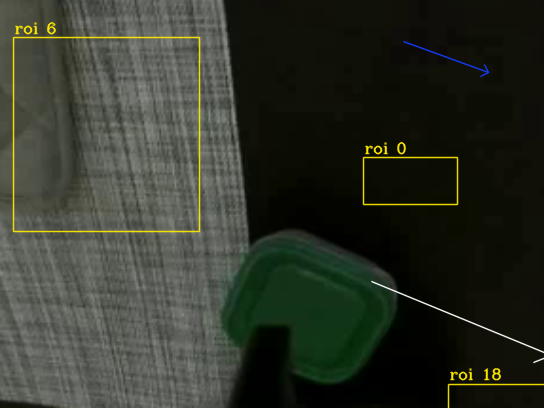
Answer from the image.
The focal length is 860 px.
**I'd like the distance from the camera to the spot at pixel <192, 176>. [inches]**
about 19.7 in

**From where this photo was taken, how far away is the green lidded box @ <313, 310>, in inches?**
about 19.2 in

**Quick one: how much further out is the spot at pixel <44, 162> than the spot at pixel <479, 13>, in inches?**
about 3.7 in

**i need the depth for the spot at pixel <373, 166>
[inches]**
about 18.5 in

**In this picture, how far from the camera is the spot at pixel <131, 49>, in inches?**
about 18.4 in

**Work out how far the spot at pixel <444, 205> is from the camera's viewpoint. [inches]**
about 18.6 in

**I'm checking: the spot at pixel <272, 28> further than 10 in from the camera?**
yes

